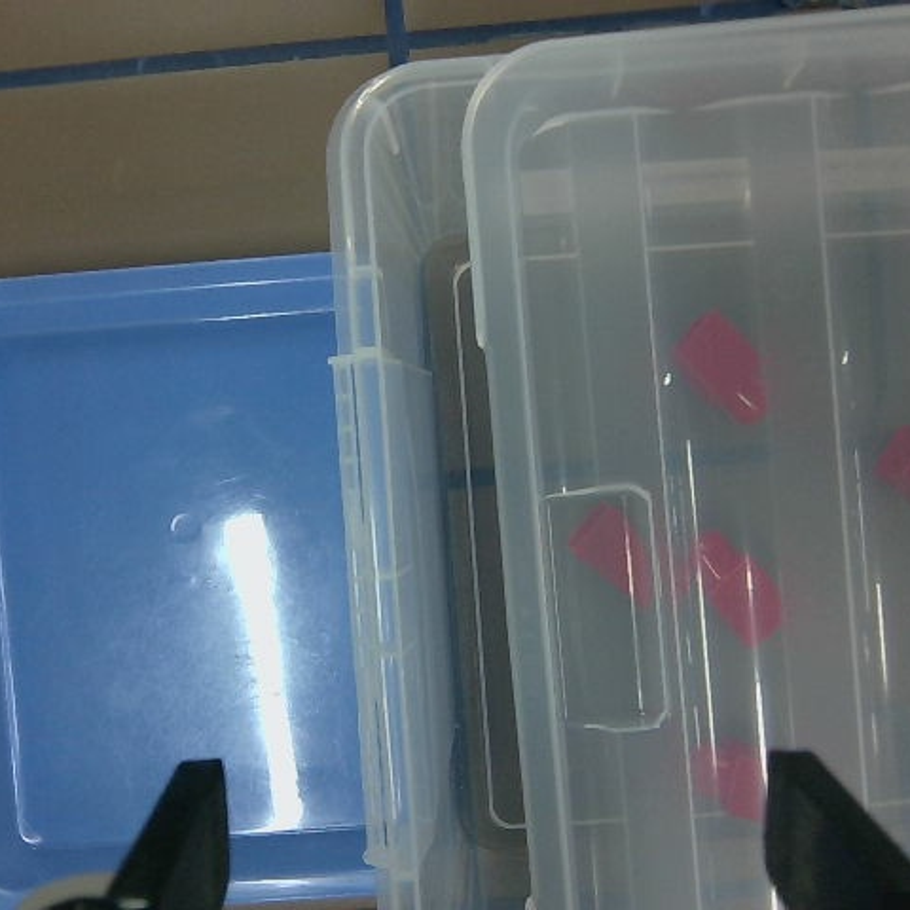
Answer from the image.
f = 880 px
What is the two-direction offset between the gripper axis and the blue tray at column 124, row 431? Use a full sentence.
In the gripper frame, pointing the fingers straight at the blue tray at column 124, row 431 calls for a shift of 17.6 centimetres to the left and 3.8 centimetres up.
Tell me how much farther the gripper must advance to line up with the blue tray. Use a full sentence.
In the gripper's forward direction, the gap from the tips to the blue tray measures 32.5 centimetres.
